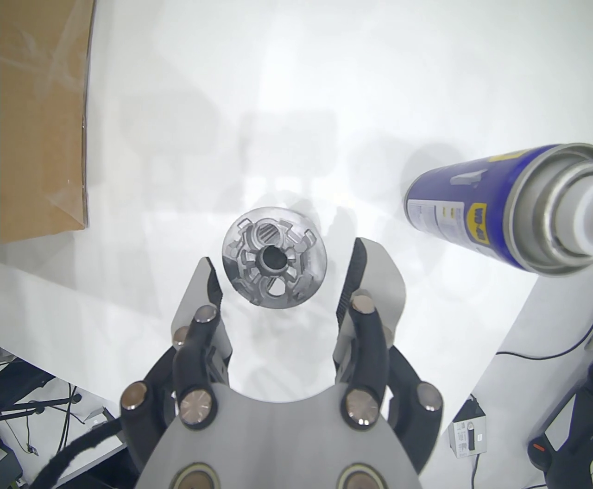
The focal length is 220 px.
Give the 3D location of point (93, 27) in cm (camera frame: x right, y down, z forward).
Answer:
(-14.8, -17.0, 14.7)

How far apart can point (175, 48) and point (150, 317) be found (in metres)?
0.230

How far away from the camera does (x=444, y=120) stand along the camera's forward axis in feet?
0.445

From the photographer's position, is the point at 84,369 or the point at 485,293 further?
the point at 84,369

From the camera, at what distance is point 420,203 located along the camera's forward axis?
0.135m

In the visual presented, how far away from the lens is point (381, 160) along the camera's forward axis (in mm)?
150

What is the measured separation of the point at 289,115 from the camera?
151 mm

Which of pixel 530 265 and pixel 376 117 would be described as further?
pixel 376 117

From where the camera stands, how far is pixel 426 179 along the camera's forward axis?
0.134 m

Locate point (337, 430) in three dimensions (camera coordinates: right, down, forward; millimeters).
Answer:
(12, 45, 54)

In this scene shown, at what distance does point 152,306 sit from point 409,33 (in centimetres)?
29.6

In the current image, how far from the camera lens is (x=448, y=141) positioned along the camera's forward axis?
139 mm

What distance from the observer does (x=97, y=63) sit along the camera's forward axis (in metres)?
0.157

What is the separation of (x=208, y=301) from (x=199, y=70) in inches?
6.39

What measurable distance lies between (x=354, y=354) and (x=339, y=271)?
0.348ft

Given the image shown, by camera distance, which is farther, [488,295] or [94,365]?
[94,365]

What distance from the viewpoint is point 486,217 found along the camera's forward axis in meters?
0.080

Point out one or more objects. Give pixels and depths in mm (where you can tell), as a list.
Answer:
- blue spray can [486, 207]: 80 mm
- cardboard box [41, 115]
